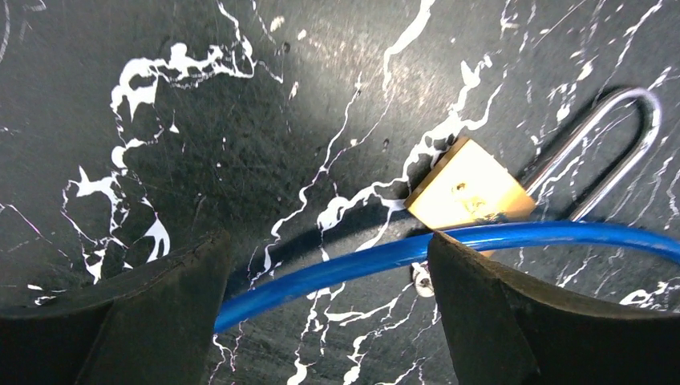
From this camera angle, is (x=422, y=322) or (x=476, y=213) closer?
(x=476, y=213)

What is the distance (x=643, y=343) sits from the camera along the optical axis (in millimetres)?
48

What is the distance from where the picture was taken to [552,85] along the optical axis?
0.174 meters

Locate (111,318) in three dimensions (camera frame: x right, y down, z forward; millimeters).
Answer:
(-44, 24, 69)

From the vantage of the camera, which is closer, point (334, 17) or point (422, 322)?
point (334, 17)

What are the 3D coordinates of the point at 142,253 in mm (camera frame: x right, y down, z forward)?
(-96, 29, 173)

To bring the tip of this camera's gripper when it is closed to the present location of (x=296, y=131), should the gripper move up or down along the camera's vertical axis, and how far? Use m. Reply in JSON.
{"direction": "up", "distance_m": 0.048}

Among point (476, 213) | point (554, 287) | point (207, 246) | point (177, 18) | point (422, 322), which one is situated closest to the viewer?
point (554, 287)

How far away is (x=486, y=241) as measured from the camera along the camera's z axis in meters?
0.167

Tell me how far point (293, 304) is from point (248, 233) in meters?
0.050

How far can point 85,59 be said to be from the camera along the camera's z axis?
14.3 centimetres

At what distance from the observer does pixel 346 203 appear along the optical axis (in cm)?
17.9

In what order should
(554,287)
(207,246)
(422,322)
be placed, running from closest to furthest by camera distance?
(554,287) → (207,246) → (422,322)

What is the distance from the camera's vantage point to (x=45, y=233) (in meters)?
0.164

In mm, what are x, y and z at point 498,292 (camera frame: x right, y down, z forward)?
(41, 24, 85)

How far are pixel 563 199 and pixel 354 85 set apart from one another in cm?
13.8

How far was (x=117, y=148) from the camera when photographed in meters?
0.156

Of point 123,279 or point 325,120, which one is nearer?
point 123,279

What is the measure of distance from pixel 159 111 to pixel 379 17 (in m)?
0.106

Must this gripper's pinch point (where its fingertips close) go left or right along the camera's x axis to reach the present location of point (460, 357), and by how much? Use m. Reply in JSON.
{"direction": "right", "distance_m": 0.043}

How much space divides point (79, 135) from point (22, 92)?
0.026 meters

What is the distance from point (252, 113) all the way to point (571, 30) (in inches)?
6.25

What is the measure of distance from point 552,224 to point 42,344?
0.653 feet

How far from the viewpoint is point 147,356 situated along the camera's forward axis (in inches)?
3.23

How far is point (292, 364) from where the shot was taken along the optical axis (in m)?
0.208

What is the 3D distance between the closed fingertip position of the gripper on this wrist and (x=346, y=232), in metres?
0.036

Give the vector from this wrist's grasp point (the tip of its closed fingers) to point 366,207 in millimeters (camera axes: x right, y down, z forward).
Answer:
(20, -12, 32)
